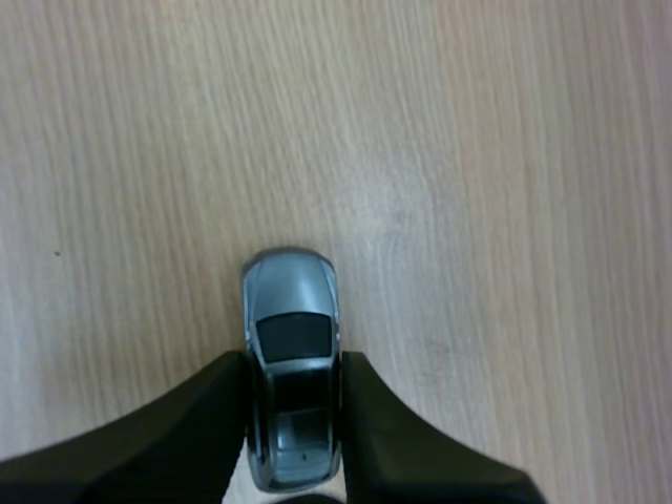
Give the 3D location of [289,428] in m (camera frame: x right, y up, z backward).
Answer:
(-0.013, -0.046, -0.108)

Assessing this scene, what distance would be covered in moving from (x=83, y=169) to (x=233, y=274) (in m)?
0.053

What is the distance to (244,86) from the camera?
0.121 metres

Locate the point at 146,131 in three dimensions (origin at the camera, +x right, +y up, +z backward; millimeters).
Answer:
(-57, 37, -119)

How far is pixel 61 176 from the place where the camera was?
11.7 centimetres

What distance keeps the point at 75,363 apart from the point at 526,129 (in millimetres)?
164

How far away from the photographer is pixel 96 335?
0.411 feet

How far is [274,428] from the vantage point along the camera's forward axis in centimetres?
10.8

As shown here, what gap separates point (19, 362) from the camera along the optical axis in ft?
0.403

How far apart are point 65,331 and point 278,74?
0.102 meters

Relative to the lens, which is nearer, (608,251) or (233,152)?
(233,152)

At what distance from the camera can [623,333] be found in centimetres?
15.1

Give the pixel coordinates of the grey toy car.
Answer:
(292,347)

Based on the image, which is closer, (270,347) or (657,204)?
(270,347)

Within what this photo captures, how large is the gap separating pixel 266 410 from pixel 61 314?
2.79 inches

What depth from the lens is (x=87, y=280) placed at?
122 mm

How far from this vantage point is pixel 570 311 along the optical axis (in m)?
0.147

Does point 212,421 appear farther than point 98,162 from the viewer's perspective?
No
